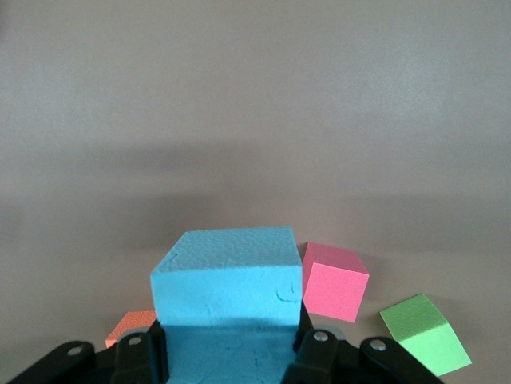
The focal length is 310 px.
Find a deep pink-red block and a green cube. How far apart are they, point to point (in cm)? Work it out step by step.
Deep pink-red block: pixel (334, 279), depth ≈ 32.3 cm
Green cube: pixel (423, 332), depth ≈ 32.6 cm
Gap across the image ≈ 11.3 cm
Depth gap = 32.6 − 32.3 = 0.3 cm
Distance = √(gap across the image² + depth gap²) = √(11.3² + 0.3²) = 11.3 cm
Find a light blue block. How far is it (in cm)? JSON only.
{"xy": [227, 276], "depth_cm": 11.2}
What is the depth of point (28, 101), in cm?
36.3
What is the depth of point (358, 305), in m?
0.327
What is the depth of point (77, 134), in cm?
36.8
